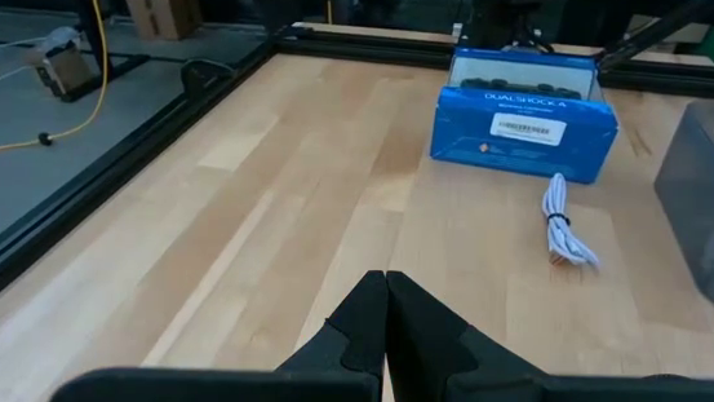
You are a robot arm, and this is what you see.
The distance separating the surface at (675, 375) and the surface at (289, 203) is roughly 32cm.
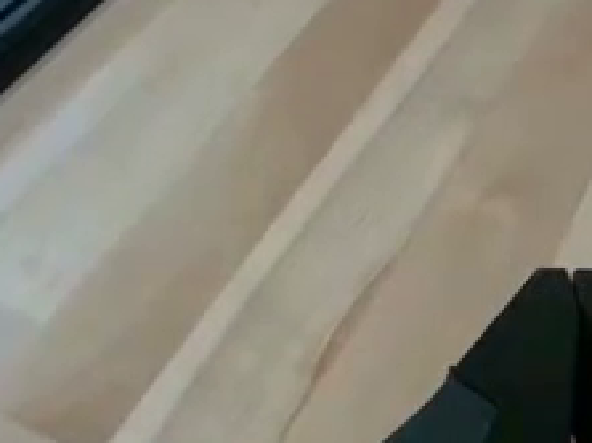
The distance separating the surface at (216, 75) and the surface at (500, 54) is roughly 11cm.
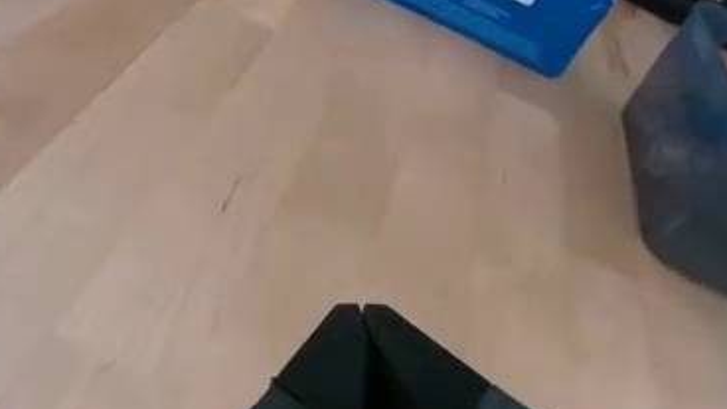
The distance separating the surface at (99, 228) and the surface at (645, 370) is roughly 24cm.
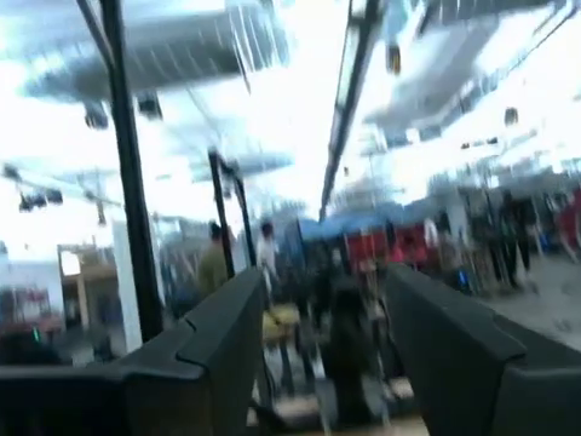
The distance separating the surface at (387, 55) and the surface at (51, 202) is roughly 353cm.
